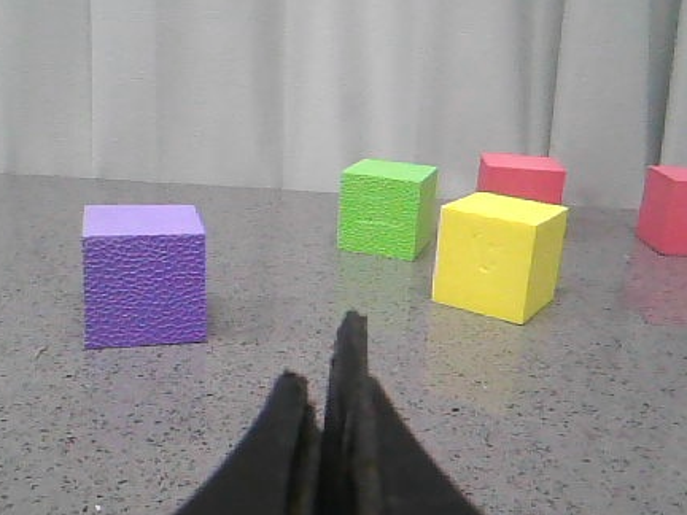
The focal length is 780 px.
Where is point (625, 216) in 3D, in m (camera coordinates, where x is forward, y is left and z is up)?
(0.740, -0.266, 0.038)

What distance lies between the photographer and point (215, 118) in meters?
0.746

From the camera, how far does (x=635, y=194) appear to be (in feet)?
2.541

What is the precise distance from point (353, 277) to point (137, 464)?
0.826ft

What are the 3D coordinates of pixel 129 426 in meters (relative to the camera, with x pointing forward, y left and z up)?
(0.327, 0.089, -0.071)

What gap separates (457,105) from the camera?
2.447 ft

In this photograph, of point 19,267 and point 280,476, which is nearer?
point 280,476

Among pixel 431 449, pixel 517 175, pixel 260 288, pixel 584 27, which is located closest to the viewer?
pixel 431 449

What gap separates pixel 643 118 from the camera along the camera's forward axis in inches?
29.41

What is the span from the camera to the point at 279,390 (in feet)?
0.385

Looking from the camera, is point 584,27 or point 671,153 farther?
point 671,153

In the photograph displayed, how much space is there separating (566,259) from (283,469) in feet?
1.758

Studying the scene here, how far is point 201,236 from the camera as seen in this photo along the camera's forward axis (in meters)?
0.392

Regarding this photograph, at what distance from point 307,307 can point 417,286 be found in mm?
85

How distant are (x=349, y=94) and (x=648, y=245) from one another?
30.2 centimetres

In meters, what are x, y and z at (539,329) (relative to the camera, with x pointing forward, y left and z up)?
(0.459, -0.115, -0.042)

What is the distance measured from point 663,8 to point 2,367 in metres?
0.648

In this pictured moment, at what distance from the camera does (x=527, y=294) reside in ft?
1.504

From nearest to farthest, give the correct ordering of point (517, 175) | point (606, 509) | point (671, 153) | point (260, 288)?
point (606, 509) < point (260, 288) < point (517, 175) < point (671, 153)

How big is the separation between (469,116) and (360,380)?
2.187 ft

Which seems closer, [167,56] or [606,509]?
[606,509]

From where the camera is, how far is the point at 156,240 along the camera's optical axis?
1.267 feet

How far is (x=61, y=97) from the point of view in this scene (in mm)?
736
